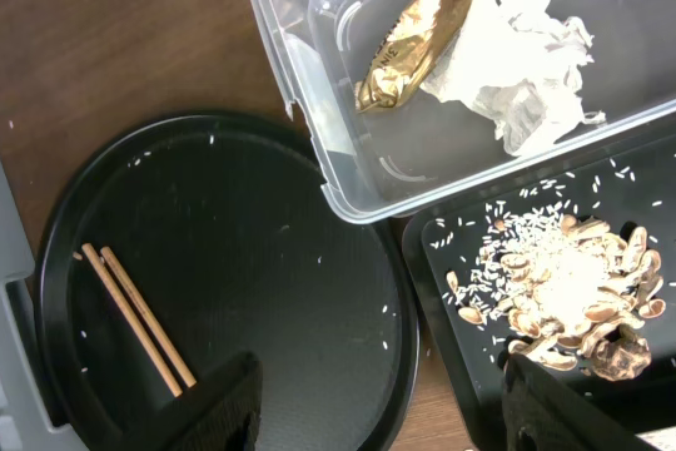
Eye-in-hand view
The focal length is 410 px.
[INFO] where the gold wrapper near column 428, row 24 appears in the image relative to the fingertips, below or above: above
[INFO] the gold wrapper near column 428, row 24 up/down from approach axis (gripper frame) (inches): up: 3.2
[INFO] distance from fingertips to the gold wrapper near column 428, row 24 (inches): 10.3
